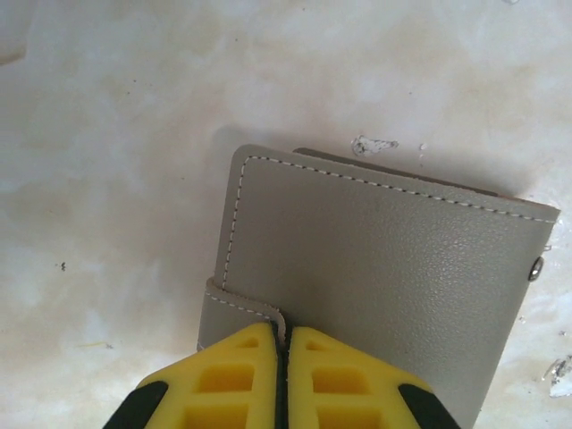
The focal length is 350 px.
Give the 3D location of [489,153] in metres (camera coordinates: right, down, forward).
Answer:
(0.057, -0.018, 0.095)

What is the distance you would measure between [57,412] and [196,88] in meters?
0.129

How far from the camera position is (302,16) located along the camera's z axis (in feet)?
0.302

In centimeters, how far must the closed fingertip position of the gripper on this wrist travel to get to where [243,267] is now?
2.3

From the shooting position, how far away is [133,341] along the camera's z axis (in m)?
0.120

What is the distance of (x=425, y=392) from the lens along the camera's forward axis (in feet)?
0.200

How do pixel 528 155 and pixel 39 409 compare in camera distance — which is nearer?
pixel 528 155

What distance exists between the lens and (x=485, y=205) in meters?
0.080

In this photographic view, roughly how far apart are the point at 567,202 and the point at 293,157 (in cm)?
7.7

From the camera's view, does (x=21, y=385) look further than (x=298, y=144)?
Yes

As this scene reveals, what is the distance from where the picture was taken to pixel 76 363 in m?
0.125

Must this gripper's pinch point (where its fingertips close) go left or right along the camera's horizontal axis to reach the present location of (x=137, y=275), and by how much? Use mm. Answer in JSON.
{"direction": "left", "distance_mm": 47}

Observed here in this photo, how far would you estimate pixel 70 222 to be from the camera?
0.112 m

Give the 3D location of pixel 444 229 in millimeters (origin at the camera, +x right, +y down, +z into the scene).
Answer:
(38, 3, 82)

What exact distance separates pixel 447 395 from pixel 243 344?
55 millimetres

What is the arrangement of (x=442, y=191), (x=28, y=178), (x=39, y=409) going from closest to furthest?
1. (x=442, y=191)
2. (x=28, y=178)
3. (x=39, y=409)

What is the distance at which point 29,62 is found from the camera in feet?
0.335

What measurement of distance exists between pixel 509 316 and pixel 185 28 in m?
0.113

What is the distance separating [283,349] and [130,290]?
2.49 inches

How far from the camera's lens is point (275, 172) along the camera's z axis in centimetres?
8.8

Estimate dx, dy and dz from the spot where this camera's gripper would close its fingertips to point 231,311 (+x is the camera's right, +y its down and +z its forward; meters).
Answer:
(-0.014, -0.009, 0.002)

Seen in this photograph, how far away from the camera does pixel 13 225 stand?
0.114 meters

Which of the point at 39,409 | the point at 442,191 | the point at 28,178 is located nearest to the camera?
the point at 442,191

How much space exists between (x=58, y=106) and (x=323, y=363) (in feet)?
0.338

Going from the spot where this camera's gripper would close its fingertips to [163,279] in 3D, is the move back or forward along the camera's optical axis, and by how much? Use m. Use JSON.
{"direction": "forward", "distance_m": 0.020}

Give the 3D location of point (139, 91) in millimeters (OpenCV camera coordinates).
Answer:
(-40, -36, 101)

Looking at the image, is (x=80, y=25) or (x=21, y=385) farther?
(x=21, y=385)
